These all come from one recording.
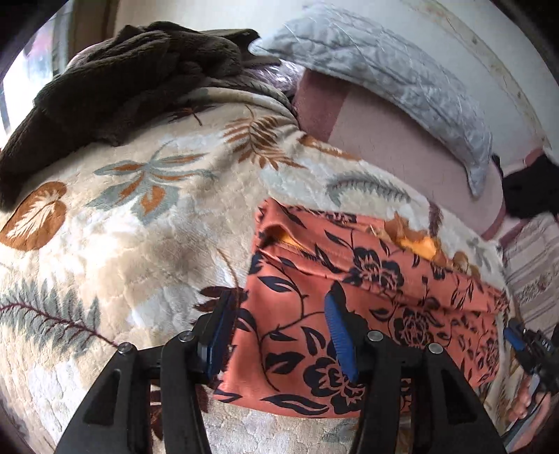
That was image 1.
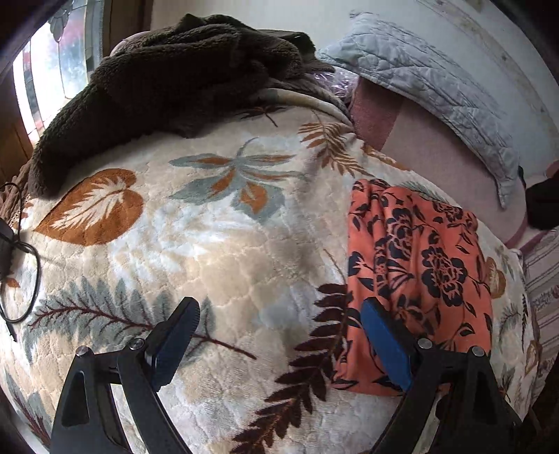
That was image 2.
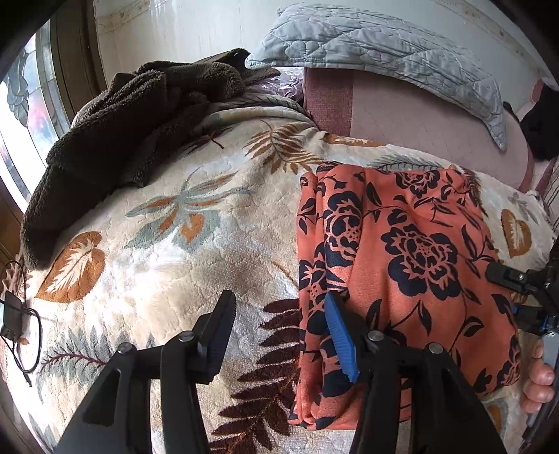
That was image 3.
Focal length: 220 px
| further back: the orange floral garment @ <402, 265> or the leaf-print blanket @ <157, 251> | the leaf-print blanket |
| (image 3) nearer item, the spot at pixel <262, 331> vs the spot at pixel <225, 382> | the spot at pixel <225, 382> |
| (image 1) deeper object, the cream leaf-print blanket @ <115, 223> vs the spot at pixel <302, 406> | the cream leaf-print blanket @ <115, 223> |
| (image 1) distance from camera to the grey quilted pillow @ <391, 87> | 0.279 m |
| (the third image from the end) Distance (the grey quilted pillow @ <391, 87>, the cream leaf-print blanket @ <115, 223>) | 0.469 m |
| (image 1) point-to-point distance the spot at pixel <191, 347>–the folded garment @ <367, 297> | 0.168 m |
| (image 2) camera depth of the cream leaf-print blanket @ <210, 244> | 0.179 m |
